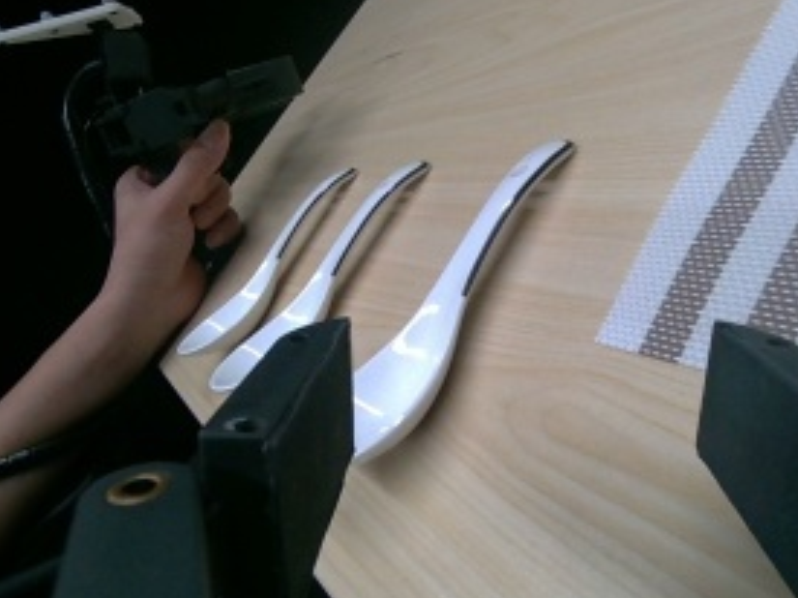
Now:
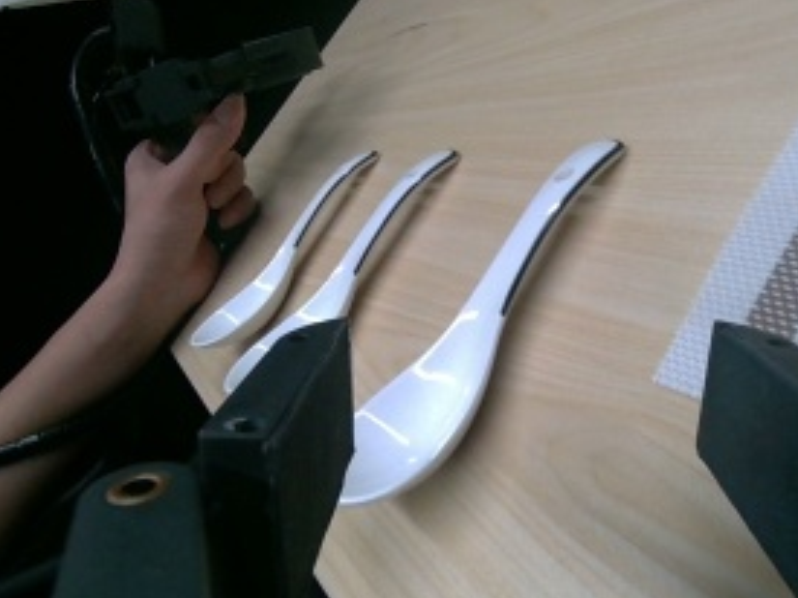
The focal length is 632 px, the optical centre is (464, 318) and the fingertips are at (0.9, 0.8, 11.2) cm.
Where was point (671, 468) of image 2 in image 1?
[610, 413]
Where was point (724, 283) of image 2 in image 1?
[655, 253]
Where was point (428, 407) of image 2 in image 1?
[399, 382]
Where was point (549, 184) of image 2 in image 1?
[505, 181]
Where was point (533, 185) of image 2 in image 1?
[492, 185]
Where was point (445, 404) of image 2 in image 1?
[414, 379]
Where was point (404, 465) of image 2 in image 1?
[376, 434]
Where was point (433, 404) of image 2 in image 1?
[404, 380]
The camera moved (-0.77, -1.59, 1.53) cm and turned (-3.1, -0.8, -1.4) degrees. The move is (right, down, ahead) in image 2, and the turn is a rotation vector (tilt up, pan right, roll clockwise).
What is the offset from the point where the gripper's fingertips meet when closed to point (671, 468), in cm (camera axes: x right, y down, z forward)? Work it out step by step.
Same point in image 1: (610, 413)
Lens distortion: small
With the camera's turn undone = (610, 413) rotated by (3.1, 0.8, 1.4) degrees = (616, 382)
Parallax in y = 382 - 468 = -86 px
Pixels from centre = 382 - 318 = 64 px
Depth = (focal length · move down - pixels from centre · move ahead) / parallax = (632 · (-1.59) - 64 · 1.53) / (-86) = (-1004.88 - 97.92) / (-86) = -1102.8 / (-86) = 12.8 cm
Right of the camera = (x - centre x) · depth / focal length = (671 - 464) · 12.8 / 632 = 4.2 cm
Down from the camera = (y - centre y) · depth / focal length = (468 - 318) · 12.8 / 632 = 3.0 cm
Offset = (right, down, depth) - fingertips = (4.2, 3.0, 12.8) - (0.9, 0.8, 11.2) = (3.3, 2.2, 1.6) cm
Between the fingers? no
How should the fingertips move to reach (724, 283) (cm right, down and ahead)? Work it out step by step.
Same point in image 1: (655, 253)
Lens distortion: small
With the camera's turn undone = (655, 253) rotated by (3.1, 0.8, 1.4) degrees = (668, 223)
Parallax in y = 223 - 283 = -60 px
Pixels from centre = 223 - 318 = -95 px
Depth = (focal length · move down - pixels from centre · move ahead) / parallax = (632 · (-1.59) - (-95) · 1.53) / (-60) = (-1004.88 - (-145.35)) / (-60) = -859.53 / (-60) = 14.3 cm
Right of the camera = (x - centre x) · depth / focal length = (724 - 464) · 14.3 / 632 = 5.9 cm
Down from the camera = (y - centre y) · depth / focal length = (283 - 318) · 14.3 / 632 = -0.8 cm
Offset = (right, down, depth) - fingertips = (5.9, -0.8, 14.3) - (0.9, 0.8, 11.2) = (5.0, -1.6, 3.1) cm
Between the fingers? no
